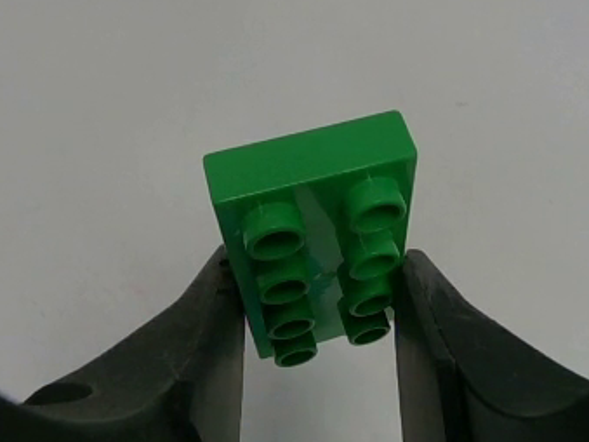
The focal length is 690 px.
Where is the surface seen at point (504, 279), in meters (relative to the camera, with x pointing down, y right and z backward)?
(0.026, 0.095, -0.305)

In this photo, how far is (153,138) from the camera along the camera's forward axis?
0.354 metres

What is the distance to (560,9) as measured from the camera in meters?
0.366

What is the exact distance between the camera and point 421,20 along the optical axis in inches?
14.62

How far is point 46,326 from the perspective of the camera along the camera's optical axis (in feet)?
1.038

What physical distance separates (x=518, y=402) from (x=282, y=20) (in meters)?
0.339

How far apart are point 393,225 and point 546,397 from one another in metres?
0.048

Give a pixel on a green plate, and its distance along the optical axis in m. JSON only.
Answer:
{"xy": [315, 216], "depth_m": 0.108}

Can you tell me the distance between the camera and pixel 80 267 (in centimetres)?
32.7

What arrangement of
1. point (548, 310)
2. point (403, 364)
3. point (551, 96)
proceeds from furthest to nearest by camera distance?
1. point (551, 96)
2. point (548, 310)
3. point (403, 364)

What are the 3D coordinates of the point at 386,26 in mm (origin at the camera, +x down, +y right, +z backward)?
(-108, 51, -371)

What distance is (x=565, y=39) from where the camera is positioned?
357 mm

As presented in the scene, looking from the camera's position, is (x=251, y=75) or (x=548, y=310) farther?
(x=251, y=75)

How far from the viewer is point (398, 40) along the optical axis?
36.6 centimetres

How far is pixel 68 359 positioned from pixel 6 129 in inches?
5.23

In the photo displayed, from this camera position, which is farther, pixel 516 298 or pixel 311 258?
pixel 516 298

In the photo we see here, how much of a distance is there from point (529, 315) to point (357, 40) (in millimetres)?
171

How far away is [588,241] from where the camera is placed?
0.309 metres
